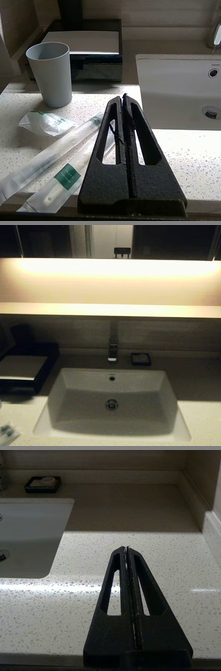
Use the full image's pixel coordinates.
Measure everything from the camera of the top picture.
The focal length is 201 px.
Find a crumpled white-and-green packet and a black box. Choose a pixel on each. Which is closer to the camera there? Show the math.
Crumpled white-and-green packet: at (47, 122), depth ~ 33.4 cm
Black box: at (90, 49), depth ~ 45.6 cm
Compare the depths: 33.4 < 45.6
Closer: crumpled white-and-green packet
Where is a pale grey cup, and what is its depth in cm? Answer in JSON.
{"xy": [51, 73], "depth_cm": 35.0}
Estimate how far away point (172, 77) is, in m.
0.62
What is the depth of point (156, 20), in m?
0.63
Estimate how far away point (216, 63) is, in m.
0.59
